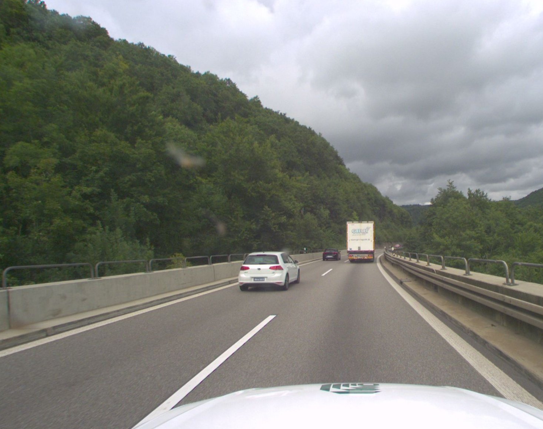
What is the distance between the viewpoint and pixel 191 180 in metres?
40.1

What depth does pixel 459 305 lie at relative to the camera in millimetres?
7555

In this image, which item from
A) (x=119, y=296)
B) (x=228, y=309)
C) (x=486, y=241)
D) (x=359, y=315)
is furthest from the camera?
(x=486, y=241)

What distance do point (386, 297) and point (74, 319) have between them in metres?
7.65

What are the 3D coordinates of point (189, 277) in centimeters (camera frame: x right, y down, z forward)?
(-291, 238, 1435)

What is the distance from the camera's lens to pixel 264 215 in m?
37.1

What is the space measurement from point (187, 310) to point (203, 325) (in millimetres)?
2049

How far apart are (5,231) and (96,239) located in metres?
4.38

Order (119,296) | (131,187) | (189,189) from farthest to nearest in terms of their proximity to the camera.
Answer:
(189,189), (131,187), (119,296)

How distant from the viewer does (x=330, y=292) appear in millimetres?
12128

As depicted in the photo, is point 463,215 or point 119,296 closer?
point 119,296

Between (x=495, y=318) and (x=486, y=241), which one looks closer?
(x=495, y=318)

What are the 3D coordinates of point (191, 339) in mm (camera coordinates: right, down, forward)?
(-1265, 2054, 6226)

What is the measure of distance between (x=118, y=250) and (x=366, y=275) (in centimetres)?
1620

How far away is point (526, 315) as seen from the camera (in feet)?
14.5

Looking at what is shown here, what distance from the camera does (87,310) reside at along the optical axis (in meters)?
9.16

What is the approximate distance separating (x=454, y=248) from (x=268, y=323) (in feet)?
147

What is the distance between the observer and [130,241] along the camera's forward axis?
27.8m

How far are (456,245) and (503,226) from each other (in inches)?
913

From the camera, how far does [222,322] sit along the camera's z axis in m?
7.65

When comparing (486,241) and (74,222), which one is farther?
(486,241)

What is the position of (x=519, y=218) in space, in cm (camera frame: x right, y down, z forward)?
(5157, 40, 6657)

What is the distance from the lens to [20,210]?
2789 centimetres
